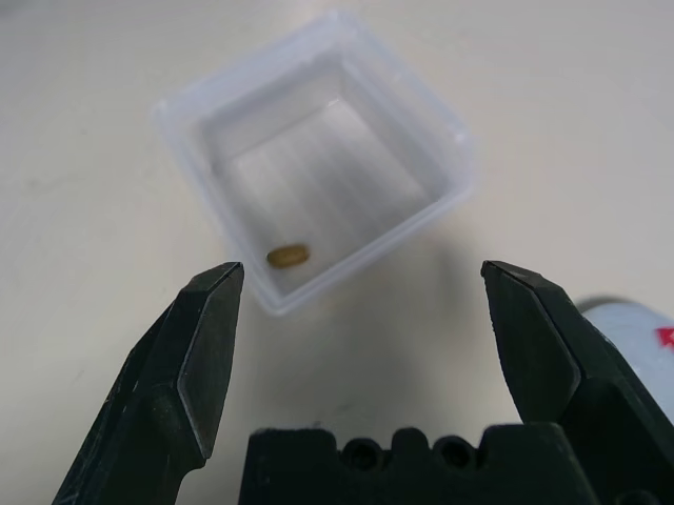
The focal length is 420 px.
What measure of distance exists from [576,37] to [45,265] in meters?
0.262

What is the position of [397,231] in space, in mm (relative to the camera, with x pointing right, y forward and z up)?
(26, 162, 8)

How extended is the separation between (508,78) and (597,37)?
0.153 feet

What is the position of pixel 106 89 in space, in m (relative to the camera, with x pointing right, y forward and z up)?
(-0.116, 0.214, 0.085)

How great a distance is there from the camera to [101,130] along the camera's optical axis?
20.3cm

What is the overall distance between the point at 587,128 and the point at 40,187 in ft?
0.813

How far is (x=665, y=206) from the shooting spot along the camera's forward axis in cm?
16.0

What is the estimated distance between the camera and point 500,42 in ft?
0.656

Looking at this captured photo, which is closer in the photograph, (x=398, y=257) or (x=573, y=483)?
(x=573, y=483)

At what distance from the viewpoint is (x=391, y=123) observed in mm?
183

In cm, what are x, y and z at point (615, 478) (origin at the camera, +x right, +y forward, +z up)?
(4.9, 7.1, -3.9)

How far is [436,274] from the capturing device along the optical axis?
0.536 feet

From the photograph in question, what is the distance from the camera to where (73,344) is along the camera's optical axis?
15.8 cm

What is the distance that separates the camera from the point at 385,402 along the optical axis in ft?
0.482

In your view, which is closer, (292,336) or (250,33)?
(292,336)

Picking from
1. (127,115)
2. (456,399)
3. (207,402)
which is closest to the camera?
(207,402)

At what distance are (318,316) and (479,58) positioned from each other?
0.480 ft

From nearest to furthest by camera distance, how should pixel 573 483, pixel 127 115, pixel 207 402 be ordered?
pixel 573 483, pixel 207 402, pixel 127 115

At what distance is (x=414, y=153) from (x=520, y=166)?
0.046m

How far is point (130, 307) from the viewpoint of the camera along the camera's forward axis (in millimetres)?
161

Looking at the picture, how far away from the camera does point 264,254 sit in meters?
0.172

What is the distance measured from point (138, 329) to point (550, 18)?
0.235m

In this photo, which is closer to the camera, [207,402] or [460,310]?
[207,402]
